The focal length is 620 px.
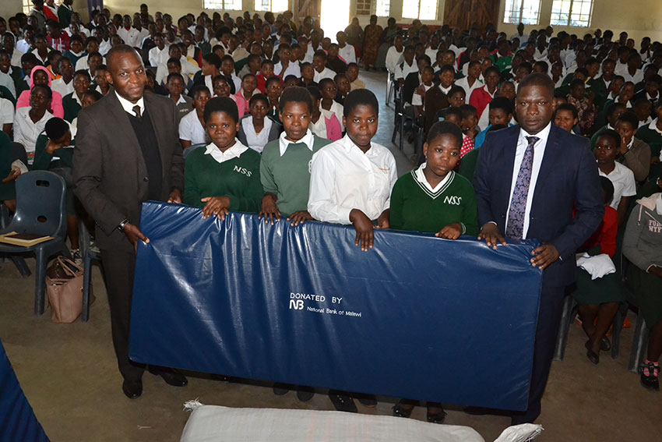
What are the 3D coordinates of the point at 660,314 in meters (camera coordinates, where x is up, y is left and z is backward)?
(-0.64, -2.26, -4.26)

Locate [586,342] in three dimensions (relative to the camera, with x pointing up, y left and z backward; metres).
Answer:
(-0.92, -1.94, -4.71)

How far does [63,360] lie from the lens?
4332 mm

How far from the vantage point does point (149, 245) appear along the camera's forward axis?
3.27 m

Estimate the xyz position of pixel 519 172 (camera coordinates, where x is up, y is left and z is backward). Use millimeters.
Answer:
(254, -995, -3264)

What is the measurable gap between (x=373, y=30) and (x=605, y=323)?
16893mm

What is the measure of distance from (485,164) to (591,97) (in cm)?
663

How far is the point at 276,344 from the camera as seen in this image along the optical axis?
3.25 meters

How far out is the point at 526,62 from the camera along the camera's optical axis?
1015 centimetres

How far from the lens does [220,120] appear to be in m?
3.65

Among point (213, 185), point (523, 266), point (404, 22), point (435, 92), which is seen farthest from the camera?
point (404, 22)

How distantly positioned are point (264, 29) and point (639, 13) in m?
15.4

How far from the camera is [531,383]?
3.46 metres

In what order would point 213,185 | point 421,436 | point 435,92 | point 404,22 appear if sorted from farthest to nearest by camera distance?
point 404,22, point 435,92, point 213,185, point 421,436

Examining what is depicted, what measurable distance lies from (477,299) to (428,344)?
1.12 feet

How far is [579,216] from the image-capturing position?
313 cm

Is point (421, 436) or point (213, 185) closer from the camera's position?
point (421, 436)

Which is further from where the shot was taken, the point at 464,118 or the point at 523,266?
the point at 464,118

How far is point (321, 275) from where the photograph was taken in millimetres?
3160

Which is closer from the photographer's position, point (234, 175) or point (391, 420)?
point (391, 420)

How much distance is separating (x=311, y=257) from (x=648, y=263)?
2598 millimetres

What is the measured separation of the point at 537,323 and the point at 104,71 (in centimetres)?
648

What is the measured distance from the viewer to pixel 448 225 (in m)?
3.13
